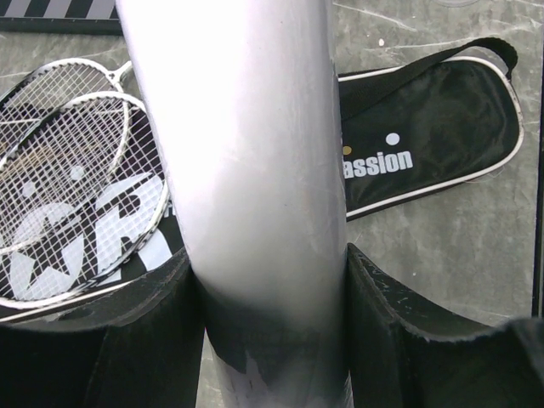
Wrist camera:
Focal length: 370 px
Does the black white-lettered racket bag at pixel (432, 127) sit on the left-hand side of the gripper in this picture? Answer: No.
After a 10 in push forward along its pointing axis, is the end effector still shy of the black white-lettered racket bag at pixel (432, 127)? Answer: No.
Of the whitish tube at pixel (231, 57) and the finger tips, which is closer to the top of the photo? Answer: The whitish tube at pixel (231, 57) is nearer the top of the photo than the finger tips.
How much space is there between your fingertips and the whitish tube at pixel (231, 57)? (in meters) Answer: Close to 0.086 m.
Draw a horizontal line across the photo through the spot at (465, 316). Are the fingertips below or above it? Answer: In the photo, the fingertips are above the spot at (465, 316).
